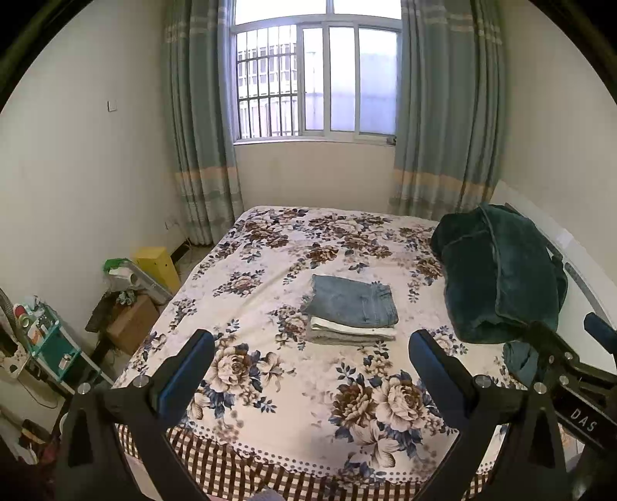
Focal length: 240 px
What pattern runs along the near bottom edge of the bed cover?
A brown and white checked pattern runs along it.
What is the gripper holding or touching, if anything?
Nothing
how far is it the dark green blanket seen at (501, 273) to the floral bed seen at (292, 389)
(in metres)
0.86
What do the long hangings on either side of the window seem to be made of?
They seem to be made of fabric.
